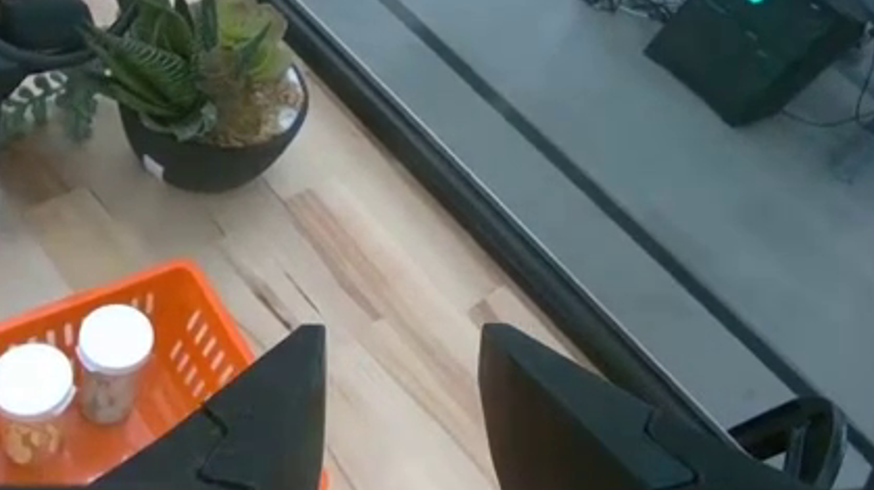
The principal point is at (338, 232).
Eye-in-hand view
How is the pill bottle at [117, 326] positioned relative to the camera? Give its x, y, z in cm, where the axes are x right, y up, z backward.
=> (-8.2, -3.5, -25.1)
What are the camera-frame x, y, z coordinates of the potted plant, in cm? The axes are x right, y up, z backward.
=> (-6.4, 7.3, -30.5)
